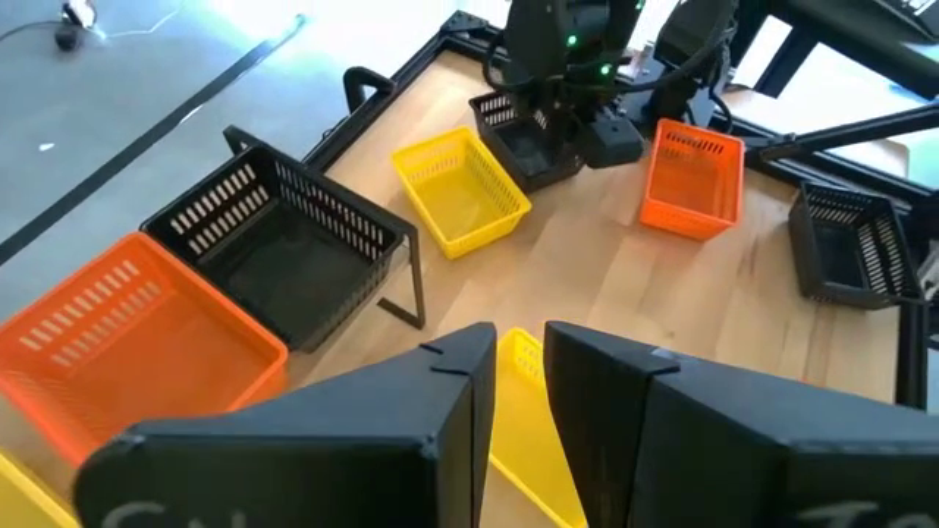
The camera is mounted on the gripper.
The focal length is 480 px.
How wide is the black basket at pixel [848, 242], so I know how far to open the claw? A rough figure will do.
0.13 m

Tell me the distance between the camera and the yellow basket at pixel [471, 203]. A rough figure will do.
0.63 m

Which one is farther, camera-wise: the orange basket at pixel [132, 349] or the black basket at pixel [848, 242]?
The black basket

